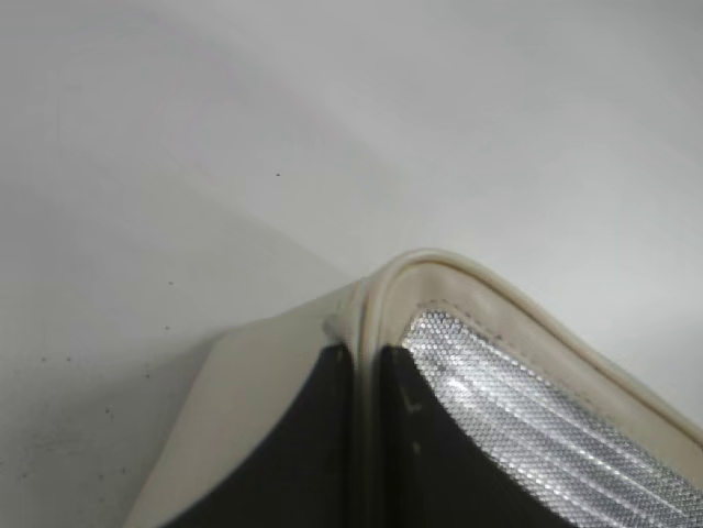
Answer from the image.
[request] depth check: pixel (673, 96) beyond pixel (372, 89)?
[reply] Yes.
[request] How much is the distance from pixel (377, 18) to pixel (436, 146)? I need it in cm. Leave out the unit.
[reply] 8.3
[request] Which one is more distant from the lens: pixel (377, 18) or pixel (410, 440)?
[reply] pixel (377, 18)
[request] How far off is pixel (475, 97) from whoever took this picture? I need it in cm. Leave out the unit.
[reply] 32.7
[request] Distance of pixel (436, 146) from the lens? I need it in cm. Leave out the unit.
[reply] 30.6
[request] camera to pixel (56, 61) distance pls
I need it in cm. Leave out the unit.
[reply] 24.0
